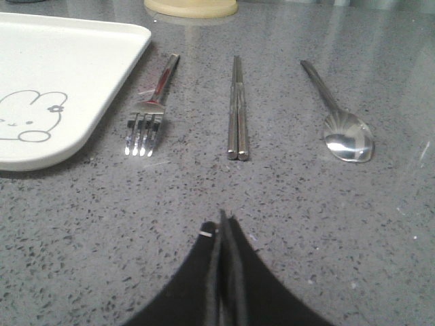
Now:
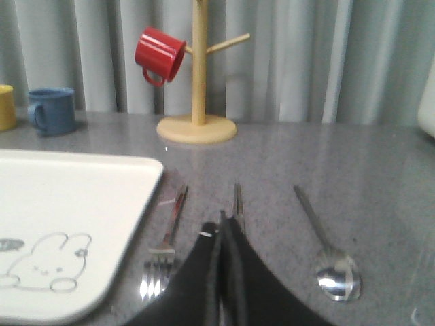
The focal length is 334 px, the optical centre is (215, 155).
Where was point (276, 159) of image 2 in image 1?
[281, 36]
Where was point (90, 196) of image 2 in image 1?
[65, 59]
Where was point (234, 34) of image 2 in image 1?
out of view
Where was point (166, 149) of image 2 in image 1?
[155, 20]
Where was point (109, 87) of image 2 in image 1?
out of view
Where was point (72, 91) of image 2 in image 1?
out of view
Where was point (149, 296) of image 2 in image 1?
[134, 151]
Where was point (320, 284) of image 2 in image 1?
[327, 146]
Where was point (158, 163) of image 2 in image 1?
[145, 29]
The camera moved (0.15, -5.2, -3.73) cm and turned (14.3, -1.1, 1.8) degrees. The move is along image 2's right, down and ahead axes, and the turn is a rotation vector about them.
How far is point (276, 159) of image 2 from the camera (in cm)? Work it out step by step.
In image 1: (281, 36)
Lens distortion: small
Corrected for the turn = (281, 36) rotated by (-14.3, 1.1, -1.8) degrees = (282, 122)
Shift in y = 122 - 159 = -37 px
Pixels from centre = 122 - 155 = -33 px
Depth = (focal length * move down - pixels from centre * move ahead) / shift = (334 * (-5.2) - (-33) * (-3.73)) / (-37) = (-1736.8 - 123.09) / (-37) = -1859.89 / (-37) = 50.3 cm
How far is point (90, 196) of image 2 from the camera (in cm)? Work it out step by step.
In image 1: (65, 59)
Lens distortion: small
Corrected for the turn = (65, 59) rotated by (-14.3, 1.1, -1.8) degrees = (76, 150)
Shift in y = 150 - 196 = -46 px
Pixels from centre = 150 - 155 = -5 px
Depth = (focal length * move down - pixels from centre * move ahead) / shift = (334 * (-5.2) - (-5) * (-3.73)) / (-46) = (-1736.8 - 18.65) / (-46) = -1755.45 / (-46) = 38.2 cm
